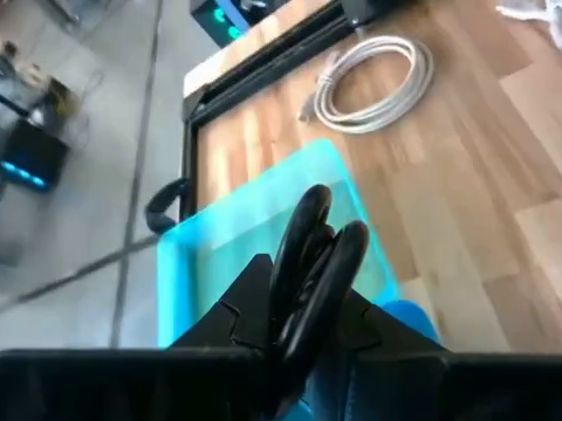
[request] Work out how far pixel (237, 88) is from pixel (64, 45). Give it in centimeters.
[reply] 511.0 cm
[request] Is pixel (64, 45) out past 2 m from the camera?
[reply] yes
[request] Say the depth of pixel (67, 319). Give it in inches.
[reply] 84.2 in
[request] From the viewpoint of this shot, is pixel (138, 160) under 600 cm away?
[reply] yes
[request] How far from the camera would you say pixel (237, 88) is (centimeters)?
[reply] 63.6 cm
